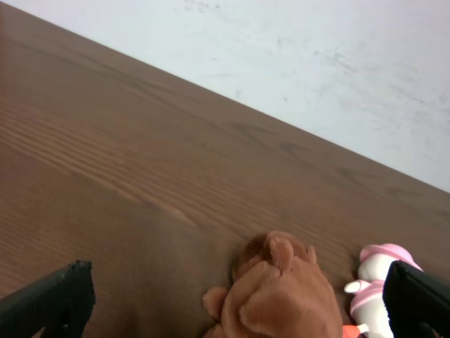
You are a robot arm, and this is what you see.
[request] Which sideways direction should the gripper take to stay clear of the plush at pixel <279, 291>?
[reply] Left
[request] Toward the duck at pixel <373, 281>: does the plush at pixel <279, 291> go closer to the camera or farther from the camera?
[reply] Farther
[request] Is the plush at pixel <279, 291> positioned on the right or on the left of the duck at pixel <373, 281>, as seen in the image?
[reply] Left
